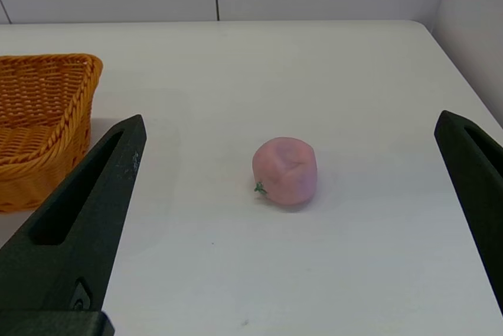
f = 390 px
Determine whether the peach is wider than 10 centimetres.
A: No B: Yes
A: No
